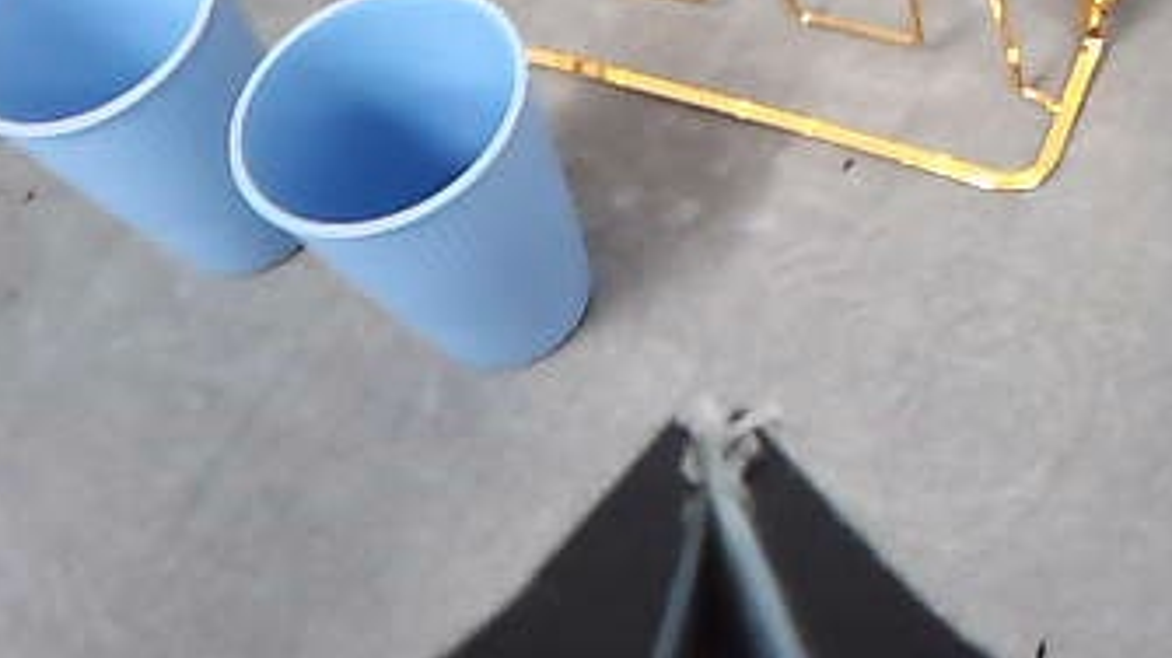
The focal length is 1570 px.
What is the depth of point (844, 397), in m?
0.461
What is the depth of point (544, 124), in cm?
43.5
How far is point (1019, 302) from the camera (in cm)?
46.5
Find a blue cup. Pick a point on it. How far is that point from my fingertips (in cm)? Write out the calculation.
Where the fingertips would meet: pixel (726, 456), depth: about 13.4 cm
Blue cup: pixel (393, 138), depth: about 47.4 cm
Ahead = object depth - fingertip depth = 47.4 - 13.4 = 34.0 cm
Right of the fingertips: about -10.0 cm
Down from the fingertips: about -3.0 cm
Total distance = sqrt(ahead^2 + right^2 + down^2) = sqrt(34.0^2 + (-10.0)^2 + (-3.0)^2) = 35.6 cm
